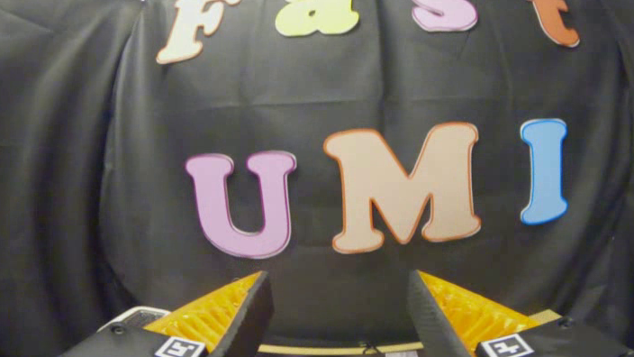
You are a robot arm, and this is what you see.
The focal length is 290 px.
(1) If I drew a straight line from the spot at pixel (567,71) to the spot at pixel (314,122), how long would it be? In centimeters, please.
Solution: about 80.0 centimeters
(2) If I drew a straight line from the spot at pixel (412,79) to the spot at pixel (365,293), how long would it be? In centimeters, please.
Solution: about 62.2 centimeters
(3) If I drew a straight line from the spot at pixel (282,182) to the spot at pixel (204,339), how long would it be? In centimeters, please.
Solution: about 62.3 centimeters
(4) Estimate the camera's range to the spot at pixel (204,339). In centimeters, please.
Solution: about 8.1 centimeters
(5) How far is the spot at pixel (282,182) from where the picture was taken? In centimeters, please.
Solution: about 70.0 centimeters
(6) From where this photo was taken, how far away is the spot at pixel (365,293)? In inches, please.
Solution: about 26.9 inches
